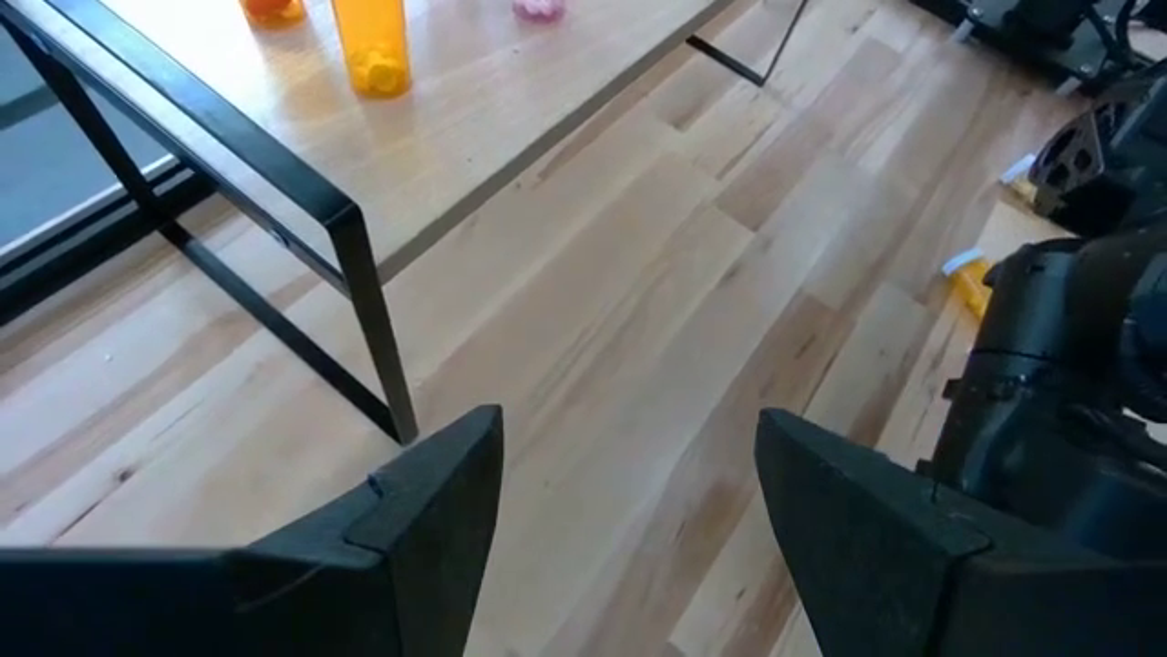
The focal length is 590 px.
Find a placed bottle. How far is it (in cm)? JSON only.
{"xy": [387, 81], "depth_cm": 21.4}
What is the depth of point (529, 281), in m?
0.36
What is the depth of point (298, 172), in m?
0.15
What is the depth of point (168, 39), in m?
0.22
